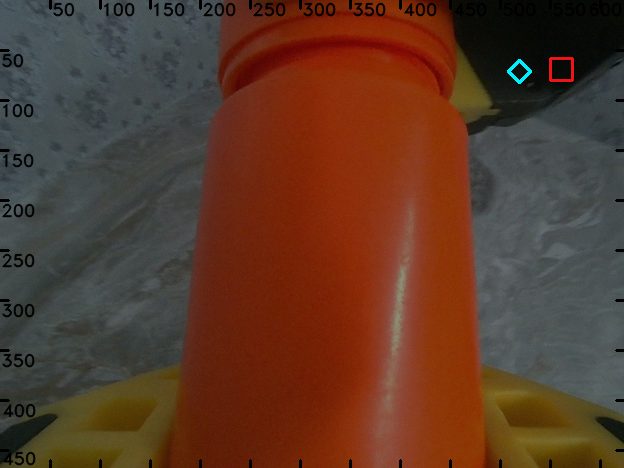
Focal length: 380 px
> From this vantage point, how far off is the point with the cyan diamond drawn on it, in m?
0.112
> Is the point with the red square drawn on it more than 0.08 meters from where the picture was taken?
yep
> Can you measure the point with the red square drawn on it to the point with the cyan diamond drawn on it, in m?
0.011
